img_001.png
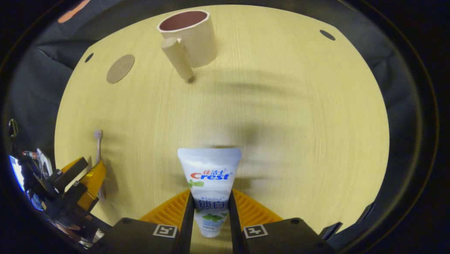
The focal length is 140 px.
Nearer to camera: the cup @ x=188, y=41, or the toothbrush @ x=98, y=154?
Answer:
cup
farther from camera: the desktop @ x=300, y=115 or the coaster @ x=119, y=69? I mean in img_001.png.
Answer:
coaster
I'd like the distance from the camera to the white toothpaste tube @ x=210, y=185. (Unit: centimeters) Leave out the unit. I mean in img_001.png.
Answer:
10.2
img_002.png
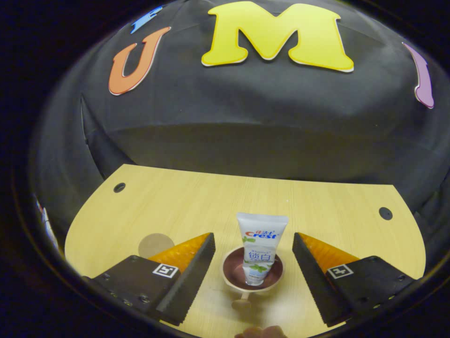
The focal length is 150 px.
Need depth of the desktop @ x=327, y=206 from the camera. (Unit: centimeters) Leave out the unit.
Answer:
28.8
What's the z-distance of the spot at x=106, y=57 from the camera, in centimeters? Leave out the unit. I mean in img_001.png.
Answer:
27.8
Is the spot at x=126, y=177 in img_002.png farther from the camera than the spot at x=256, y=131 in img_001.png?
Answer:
yes
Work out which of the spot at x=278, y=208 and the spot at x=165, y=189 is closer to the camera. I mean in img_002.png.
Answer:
spot at x=278, y=208
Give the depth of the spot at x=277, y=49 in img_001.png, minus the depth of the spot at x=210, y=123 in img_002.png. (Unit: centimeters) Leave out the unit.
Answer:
-16.0
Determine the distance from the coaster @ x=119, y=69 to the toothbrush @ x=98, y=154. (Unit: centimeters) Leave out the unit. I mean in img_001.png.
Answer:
23.1
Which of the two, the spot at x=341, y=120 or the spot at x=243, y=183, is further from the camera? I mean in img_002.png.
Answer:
spot at x=243, y=183
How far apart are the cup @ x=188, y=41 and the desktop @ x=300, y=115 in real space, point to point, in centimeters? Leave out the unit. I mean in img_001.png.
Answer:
19.2
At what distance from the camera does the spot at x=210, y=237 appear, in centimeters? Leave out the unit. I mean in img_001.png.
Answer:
15.4
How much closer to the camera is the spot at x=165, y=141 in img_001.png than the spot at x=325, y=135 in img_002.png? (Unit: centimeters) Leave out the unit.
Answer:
10.5
